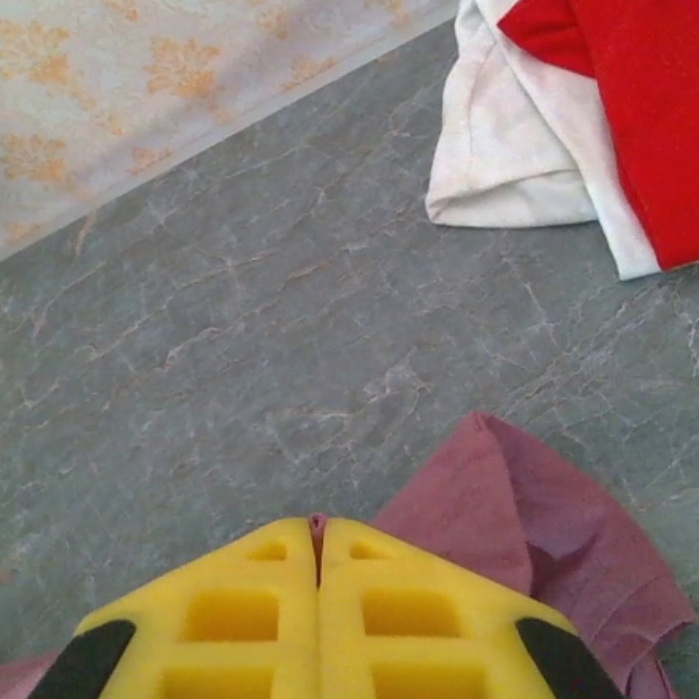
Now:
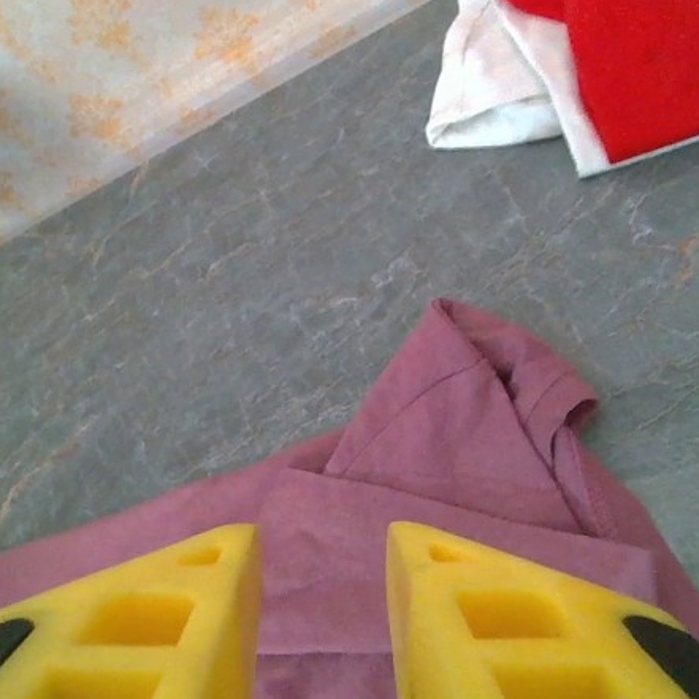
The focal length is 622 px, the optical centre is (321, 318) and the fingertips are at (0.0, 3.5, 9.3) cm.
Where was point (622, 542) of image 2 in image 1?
out of view
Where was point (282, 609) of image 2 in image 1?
out of view
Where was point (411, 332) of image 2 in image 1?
[418, 464]
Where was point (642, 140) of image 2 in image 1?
out of view
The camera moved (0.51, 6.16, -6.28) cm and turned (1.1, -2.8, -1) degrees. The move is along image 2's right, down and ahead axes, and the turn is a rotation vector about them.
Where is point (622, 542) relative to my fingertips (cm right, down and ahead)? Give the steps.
Match in image 1: out of view, so can't triangulate
Depth ≈ 22.1 cm
Right of the camera ≈ 10.8 cm
Down from the camera ≈ 8.1 cm
From the fingertips = (right, down, depth) - fingertips = (10.8, 8.1, 22.1) - (0.0, 3.5, 9.3) = (10.8, 4.6, 12.8) cm
Would closing now pinch that exact spot? no
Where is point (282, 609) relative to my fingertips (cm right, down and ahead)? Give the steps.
Match in image 1: out of view, so can't triangulate
Depth ≈ 27.5 cm
Right of the camera = (x - centre x) * depth / focal length = (282 - 321) * 27.5 / 622 = -1.7 cm
Down from the camera = (y - centre y) * depth / focal length = (609 - 318) * 27.5 / 622 = 12.9 cm
From the fingertips = (right, down, depth) - fingertips = (-1.7, 12.9, 27.5) - (0.0, 3.5, 9.3) = (-1.7, 9.4, 18.2) cm
Would closing now pinch that exact spot? no
